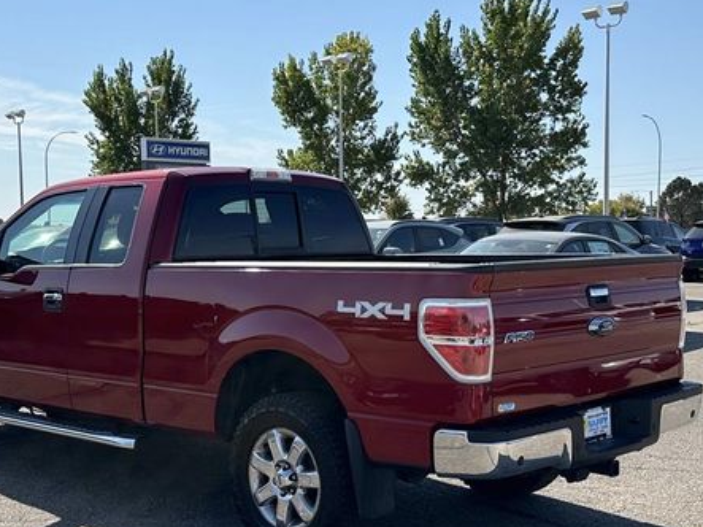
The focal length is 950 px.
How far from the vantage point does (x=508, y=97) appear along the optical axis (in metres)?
38.0

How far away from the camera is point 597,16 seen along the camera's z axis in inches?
1279

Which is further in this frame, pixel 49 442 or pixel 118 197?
pixel 49 442

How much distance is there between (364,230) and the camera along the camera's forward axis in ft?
21.8

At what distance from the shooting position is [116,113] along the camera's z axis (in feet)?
155

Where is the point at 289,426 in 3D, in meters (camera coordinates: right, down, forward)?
(-0.30, 0.79, 4.56)

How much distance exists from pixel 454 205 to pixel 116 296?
1381 inches

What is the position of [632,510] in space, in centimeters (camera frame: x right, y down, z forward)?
(162, 143, 547)

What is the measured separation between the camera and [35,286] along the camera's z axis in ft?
19.5

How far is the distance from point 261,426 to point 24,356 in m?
2.15

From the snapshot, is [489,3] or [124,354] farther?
[489,3]

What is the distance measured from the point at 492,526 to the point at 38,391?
2.96 metres

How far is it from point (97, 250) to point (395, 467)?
249 cm

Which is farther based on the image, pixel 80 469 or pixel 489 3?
pixel 489 3

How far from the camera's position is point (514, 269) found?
410 centimetres

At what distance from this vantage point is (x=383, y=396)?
4.20 m

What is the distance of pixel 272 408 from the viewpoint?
15.3ft

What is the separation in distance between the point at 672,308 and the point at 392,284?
1.85 m

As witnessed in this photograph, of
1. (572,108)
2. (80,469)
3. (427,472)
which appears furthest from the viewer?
(572,108)

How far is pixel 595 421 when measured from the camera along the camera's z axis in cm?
451

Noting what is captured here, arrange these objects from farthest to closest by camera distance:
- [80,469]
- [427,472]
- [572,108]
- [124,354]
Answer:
[572,108] > [80,469] > [124,354] > [427,472]

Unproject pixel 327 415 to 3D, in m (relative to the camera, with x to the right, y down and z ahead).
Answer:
(-0.11, 0.73, 4.52)

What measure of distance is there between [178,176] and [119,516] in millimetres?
1989
